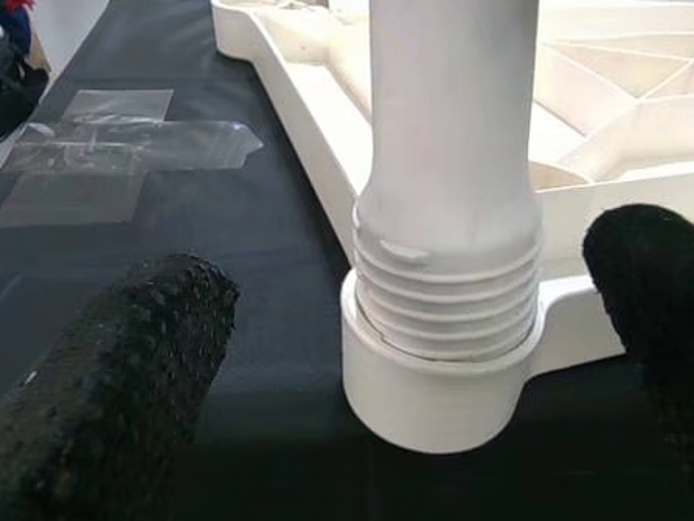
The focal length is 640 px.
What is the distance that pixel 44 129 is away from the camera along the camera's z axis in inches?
15.88

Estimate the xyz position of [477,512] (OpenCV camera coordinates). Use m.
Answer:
(0.048, 0.093, 0.236)

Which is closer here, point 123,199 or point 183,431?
point 183,431

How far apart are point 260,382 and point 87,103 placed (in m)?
0.287

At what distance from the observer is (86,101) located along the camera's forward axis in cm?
43.8

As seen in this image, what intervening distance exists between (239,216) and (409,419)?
0.555ft

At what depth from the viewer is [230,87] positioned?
46.3 cm

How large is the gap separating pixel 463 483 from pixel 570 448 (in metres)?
0.040

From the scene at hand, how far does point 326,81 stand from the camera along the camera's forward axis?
435 mm

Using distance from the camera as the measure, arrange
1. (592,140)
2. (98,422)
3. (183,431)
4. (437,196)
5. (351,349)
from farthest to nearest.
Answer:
(592,140) > (351,349) > (437,196) > (183,431) > (98,422)

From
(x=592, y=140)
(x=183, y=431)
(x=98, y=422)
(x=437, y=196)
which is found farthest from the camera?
(x=592, y=140)

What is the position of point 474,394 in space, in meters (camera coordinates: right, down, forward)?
(0.037, 0.039, 0.185)

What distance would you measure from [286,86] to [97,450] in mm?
327

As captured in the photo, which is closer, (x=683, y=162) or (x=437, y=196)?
(x=437, y=196)

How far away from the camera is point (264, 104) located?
43.7 cm

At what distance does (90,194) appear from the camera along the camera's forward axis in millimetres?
341

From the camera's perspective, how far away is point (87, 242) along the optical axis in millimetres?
307

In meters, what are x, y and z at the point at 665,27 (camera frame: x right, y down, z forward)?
(0.236, -0.174, 0.447)

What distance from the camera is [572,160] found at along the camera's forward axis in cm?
29.4

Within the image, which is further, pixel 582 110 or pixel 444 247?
pixel 582 110

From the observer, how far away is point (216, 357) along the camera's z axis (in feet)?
0.327

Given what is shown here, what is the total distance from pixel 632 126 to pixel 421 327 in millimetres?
212

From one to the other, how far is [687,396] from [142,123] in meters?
0.394
